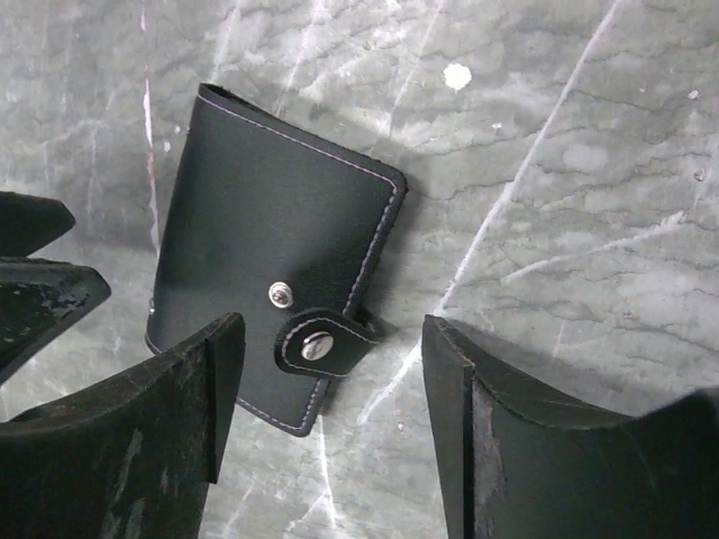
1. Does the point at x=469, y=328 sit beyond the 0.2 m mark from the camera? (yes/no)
no
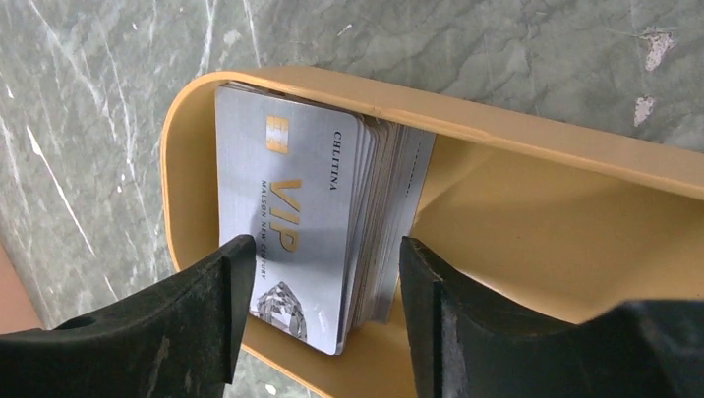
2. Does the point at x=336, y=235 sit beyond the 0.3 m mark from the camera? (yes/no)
no
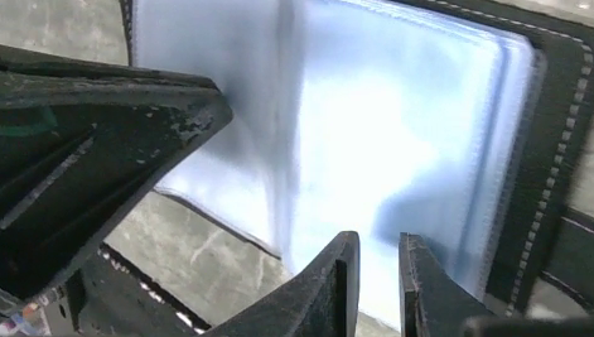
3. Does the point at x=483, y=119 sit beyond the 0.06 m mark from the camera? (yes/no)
yes
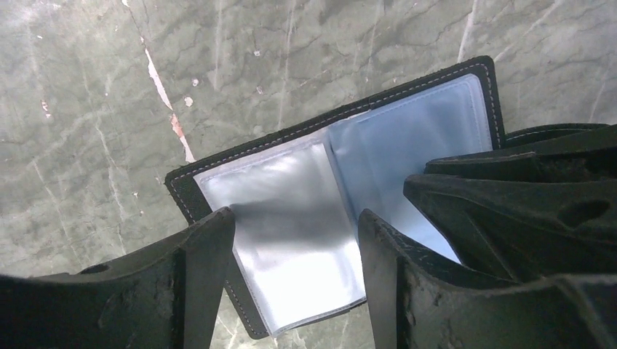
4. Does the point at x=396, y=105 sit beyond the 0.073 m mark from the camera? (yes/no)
yes
